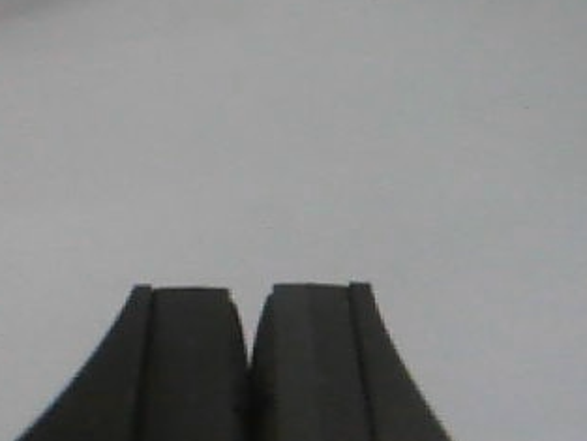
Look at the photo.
Question: Compute the depth of pixel (469, 246) in camera coordinates. In m, please. Round it. Tell me briefly.
Answer: Roughly 1.4 m from the viewpoint.

Question: I need the actual distance from pixel (169, 109) to pixel (544, 333), not the on-screen one. In m, please. Round it. Tell me briefly.
Answer: roughly 0.8 m

Question: Is it the case that pixel (244, 15) lies farther from the camera than pixel (544, 333)? (Y/N)
Answer: Y

Question: Measure pixel (430, 57) to pixel (469, 246), straight line. In m, please. Round it. Tell me briefly.
Answer: 0.5 m or so.

Question: Could you estimate how far pixel (169, 109) is from the camera (m)? Round it. Answer in a sentence.
Answer: It's 1.7 m away.

Question: Give the depth of pixel (347, 100) relative to the camera. In m, please. Round it. Tell me briefly.
Answer: Maybe 1.7 m.

Question: Which object has the greater depth, pixel (445, 293) or pixel (430, 57)? Tell me briefly.
Answer: pixel (430, 57)

Question: Kindly provide the distance between pixel (244, 15) and pixel (445, 293). In m, please. Round it. Answer in a sentence.
Answer: The distance is about 0.9 m.

